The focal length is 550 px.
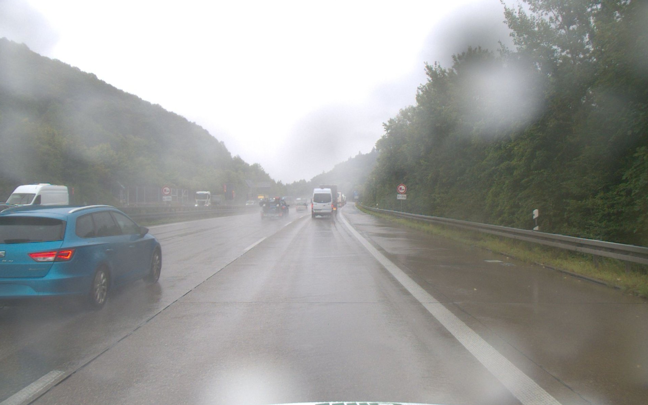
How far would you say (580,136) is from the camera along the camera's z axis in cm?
1917

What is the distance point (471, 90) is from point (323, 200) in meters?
18.2

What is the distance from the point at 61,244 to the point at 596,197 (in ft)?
58.4

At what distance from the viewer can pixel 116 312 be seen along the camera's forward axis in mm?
7473

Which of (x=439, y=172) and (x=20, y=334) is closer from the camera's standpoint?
(x=20, y=334)

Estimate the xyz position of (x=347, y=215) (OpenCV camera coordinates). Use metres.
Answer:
(1.91, 1.01, 44.79)

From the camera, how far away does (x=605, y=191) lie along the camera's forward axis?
1920 cm

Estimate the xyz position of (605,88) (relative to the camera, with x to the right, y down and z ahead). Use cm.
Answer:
(886, -343, 1719)

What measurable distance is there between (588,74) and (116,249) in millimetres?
16951

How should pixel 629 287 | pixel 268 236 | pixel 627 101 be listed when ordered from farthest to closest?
1. pixel 268 236
2. pixel 627 101
3. pixel 629 287

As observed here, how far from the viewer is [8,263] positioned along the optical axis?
5790mm

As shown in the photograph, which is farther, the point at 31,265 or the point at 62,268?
the point at 62,268

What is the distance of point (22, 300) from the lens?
5.58m

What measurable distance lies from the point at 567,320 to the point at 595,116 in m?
12.8

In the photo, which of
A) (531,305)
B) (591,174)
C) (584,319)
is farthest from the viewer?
(591,174)

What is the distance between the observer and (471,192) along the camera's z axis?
115 ft

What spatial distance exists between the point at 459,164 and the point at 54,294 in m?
33.2

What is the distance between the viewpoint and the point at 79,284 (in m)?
6.83

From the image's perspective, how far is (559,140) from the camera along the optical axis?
24.8 m

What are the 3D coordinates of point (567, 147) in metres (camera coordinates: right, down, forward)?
(9.51, -2.04, 21.33)

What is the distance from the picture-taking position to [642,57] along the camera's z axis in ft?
49.7

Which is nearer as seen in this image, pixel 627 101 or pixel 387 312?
pixel 387 312

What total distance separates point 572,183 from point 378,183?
80.0 ft
